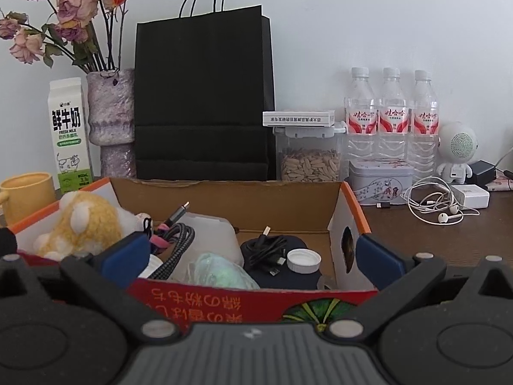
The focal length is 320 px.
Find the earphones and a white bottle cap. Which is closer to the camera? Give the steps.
Earphones: at (441, 207), depth ≈ 44.6 cm
White bottle cap: at (302, 260), depth ≈ 26.9 cm
Depths: 26.9 < 44.6
Closer: white bottle cap
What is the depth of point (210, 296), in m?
0.18
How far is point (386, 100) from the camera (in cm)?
55.2
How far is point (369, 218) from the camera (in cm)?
44.6
